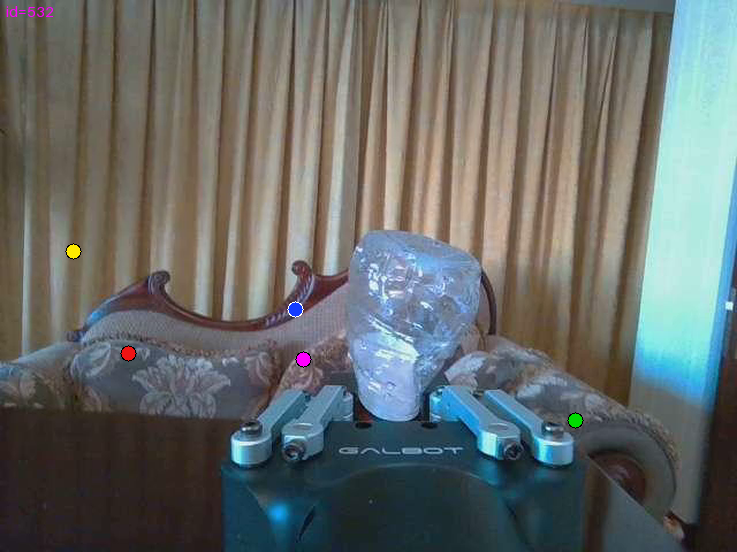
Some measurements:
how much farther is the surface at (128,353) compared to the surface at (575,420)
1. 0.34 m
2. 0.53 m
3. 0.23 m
2
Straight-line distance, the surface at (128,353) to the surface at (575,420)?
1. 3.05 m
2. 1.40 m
2
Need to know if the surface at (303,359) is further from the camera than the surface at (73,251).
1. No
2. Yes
1
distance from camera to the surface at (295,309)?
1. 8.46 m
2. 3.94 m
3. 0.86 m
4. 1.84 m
4
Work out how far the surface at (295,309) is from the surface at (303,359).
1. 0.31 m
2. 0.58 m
1
